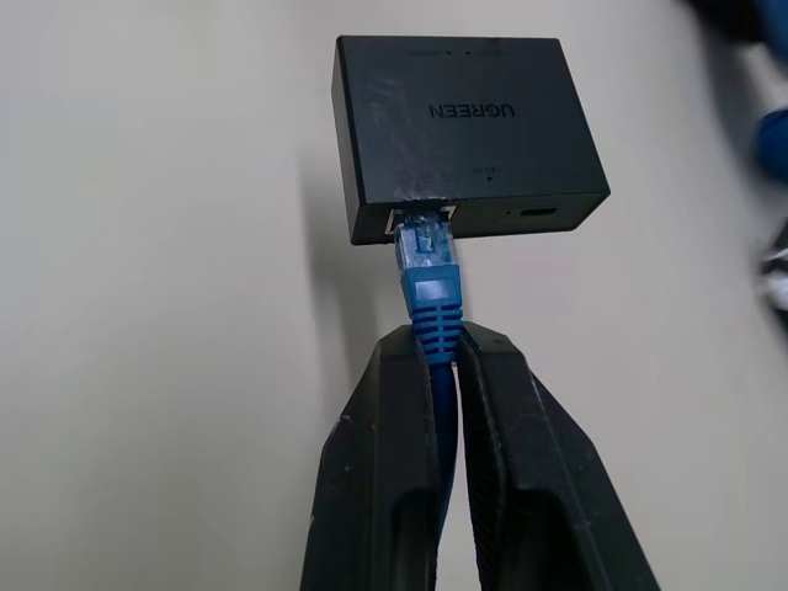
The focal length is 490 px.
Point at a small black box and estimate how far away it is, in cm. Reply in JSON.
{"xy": [467, 129], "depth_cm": 10.4}
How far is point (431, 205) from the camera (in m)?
0.100
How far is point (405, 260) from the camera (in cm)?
9.8
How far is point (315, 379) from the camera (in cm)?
15.2
